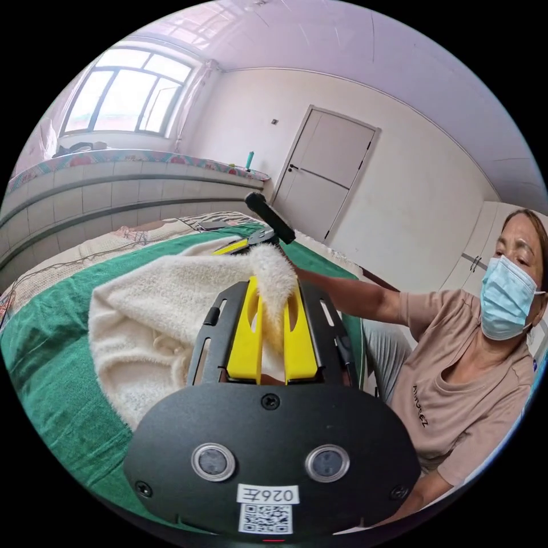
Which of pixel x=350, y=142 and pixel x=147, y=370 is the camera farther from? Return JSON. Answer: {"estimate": "pixel x=350, y=142"}
